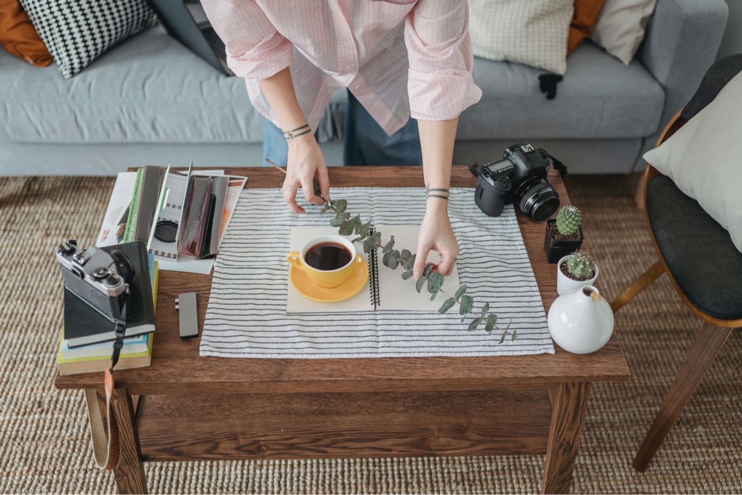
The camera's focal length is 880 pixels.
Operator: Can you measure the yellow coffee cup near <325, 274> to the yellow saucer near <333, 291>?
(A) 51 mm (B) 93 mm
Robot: A
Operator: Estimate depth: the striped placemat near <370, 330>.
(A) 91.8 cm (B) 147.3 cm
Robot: B
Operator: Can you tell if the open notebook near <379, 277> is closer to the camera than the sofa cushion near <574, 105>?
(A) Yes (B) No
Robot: A
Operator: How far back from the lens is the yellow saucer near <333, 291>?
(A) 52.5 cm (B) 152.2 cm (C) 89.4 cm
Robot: B
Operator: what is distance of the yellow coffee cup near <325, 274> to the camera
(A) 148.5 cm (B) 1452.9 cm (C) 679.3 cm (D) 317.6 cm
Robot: A
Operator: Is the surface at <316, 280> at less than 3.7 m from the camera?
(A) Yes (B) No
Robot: A
